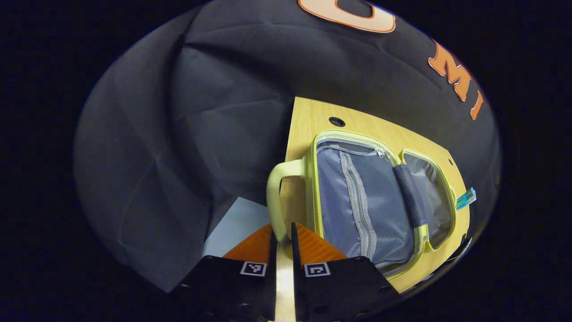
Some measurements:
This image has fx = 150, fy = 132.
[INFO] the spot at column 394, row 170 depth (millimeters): 217
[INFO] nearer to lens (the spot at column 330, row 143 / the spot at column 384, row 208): spot at column 384, row 208
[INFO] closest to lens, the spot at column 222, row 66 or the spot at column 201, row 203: spot at column 222, row 66
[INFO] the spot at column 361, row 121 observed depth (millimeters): 361
